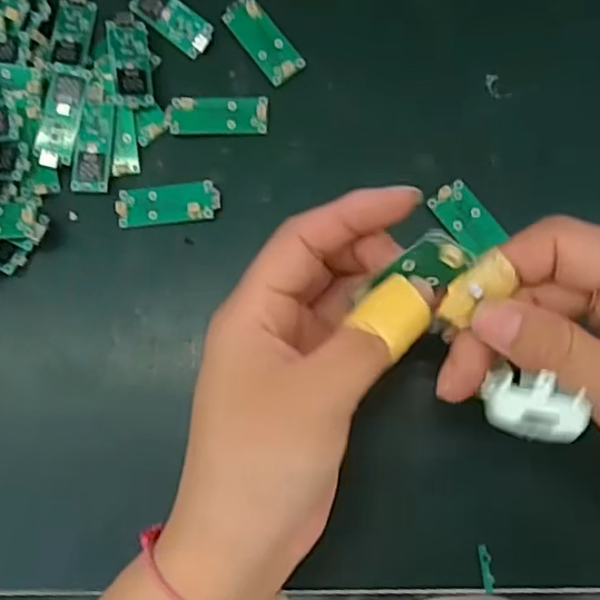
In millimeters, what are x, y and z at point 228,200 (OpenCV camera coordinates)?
(-34, -48, 313)

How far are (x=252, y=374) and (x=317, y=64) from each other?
0.182m

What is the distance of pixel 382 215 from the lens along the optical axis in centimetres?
21.2

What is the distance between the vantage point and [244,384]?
0.674 feet

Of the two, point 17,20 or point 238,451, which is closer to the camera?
point 238,451

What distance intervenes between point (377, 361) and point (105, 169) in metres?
0.187

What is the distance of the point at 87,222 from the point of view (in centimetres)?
32.1

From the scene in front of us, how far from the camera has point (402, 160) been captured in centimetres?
30.7

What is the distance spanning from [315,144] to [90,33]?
135mm

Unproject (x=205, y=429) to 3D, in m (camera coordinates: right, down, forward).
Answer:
(-0.031, 0.042, 0.211)

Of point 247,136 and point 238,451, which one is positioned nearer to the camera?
point 238,451

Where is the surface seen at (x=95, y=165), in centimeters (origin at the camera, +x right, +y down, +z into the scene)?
(-10.1, -6.6, 31.9)

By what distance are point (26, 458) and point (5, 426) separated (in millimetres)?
19

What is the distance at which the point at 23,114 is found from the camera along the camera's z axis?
0.313 metres

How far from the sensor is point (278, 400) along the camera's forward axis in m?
0.200

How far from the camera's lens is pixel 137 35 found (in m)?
0.326

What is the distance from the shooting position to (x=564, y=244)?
0.639 ft

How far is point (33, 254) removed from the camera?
0.322 m

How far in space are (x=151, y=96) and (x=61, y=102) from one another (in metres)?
0.044

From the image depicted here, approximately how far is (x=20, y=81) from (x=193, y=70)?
0.085 meters

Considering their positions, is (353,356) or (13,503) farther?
(13,503)
